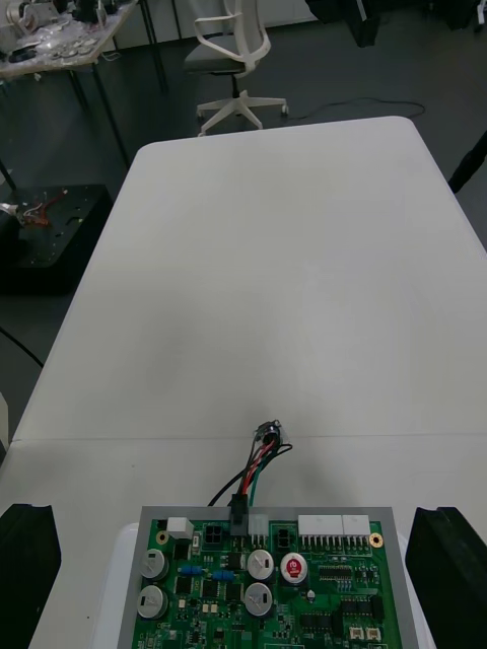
1. Could you estimate how far the plug at (240, 506) is from the camera (inches)?
11.7 inches
2. Which is nearest the camera out of the board at (305, 593) and the spot at (321, 413)?
the board at (305, 593)
3. Next: the spot at (471, 101) or the spot at (458, 380), which is closer to the camera?
the spot at (458, 380)
